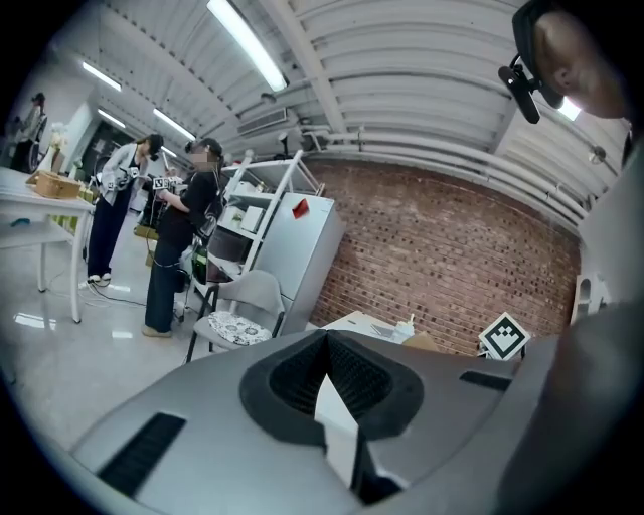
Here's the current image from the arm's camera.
So how far away from us is the chair at pixel (232, 326) in this picture? Spell it out. Answer: eighty centimetres
Under 48 centimetres from the camera, the surface at (266, 280)? Answer: no
How far is the surface at (356, 327) to the chair at pixel (232, 326)? Spell it out. Answer: seventy-six centimetres
